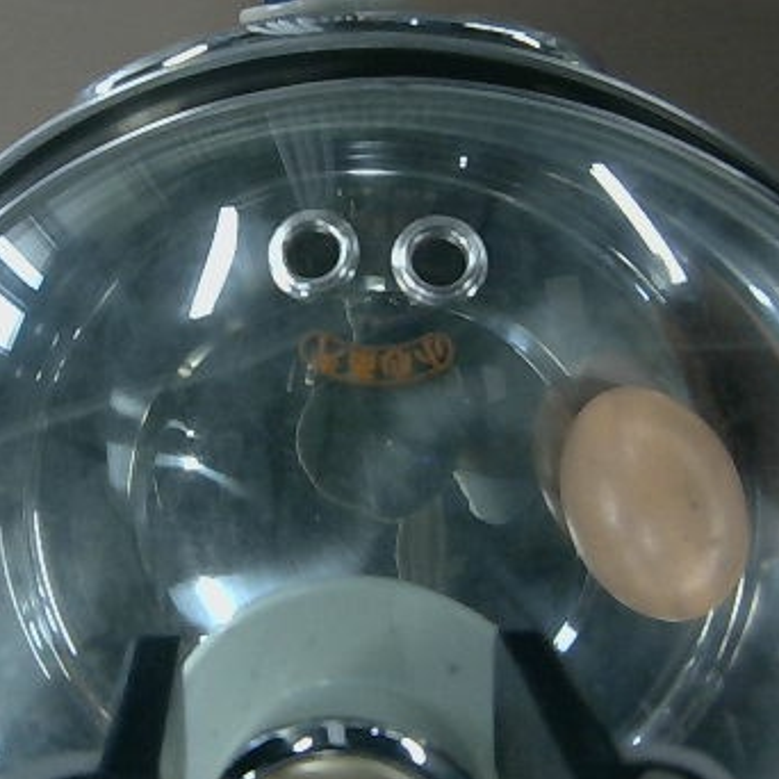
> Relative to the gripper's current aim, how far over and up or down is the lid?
Depth aside, aligning with the lid needs a move of 88 mm to the right and 9 mm up.
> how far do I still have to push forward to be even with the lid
Looking down the gripper's axis, the fingertips are behind the lid by 89 mm.
